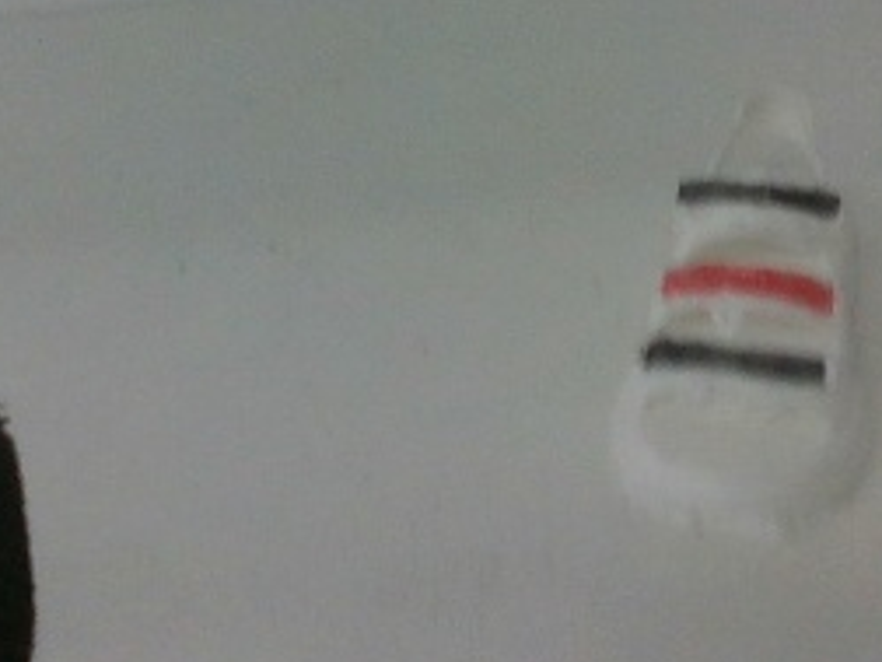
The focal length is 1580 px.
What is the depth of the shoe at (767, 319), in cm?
36.6
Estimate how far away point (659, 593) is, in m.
0.34
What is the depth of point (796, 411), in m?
0.35
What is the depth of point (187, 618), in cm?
34.0
